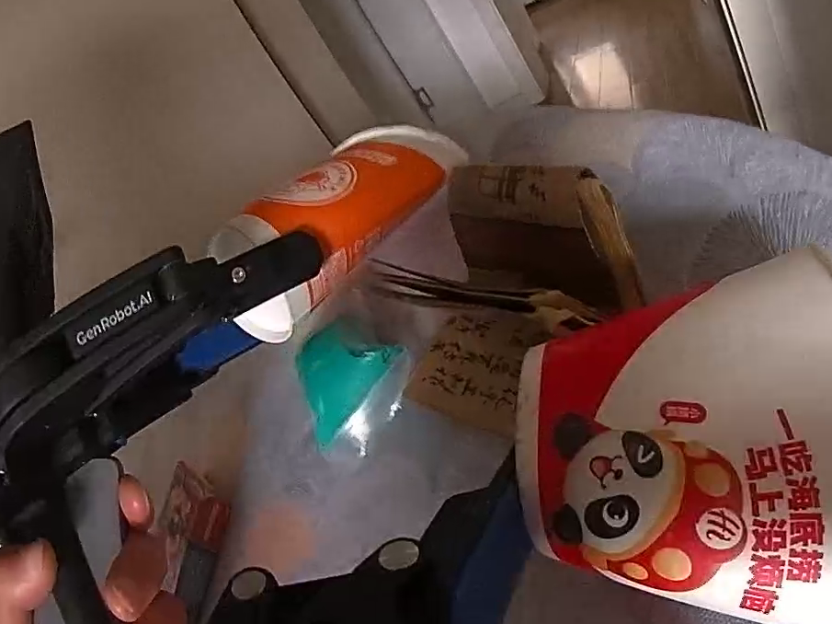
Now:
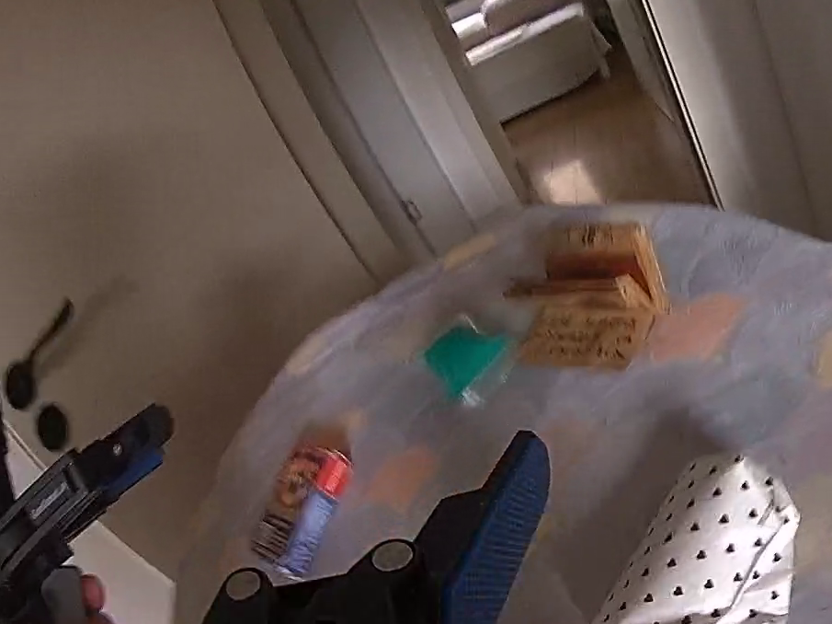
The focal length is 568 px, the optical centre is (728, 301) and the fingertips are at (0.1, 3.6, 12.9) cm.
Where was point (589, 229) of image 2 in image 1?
[509, 177]
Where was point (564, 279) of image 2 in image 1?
[483, 256]
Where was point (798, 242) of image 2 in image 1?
out of view
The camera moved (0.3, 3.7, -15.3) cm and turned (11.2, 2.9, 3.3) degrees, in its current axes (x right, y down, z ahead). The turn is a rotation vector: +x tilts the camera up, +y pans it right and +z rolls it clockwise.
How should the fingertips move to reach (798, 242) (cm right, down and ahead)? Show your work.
Same point in image 1: out of view, so can't triangulate
Depth by eye ≈ 32.5 cm
Right of the camera = (x - centre x) · depth / focal length = (798 - 728) · 32.5 / 568 = 4.0 cm
Down from the camera = (y - centre y) · depth / focal length = (242 - 301) · 32.5 / 568 = -3.4 cm
Offset = (right, down, depth) - fingertips = (4.0, -3.4, 32.5) - (0.1, 3.6, 12.9) = (3.9, -7.0, 19.6) cm
Between the fingers? no
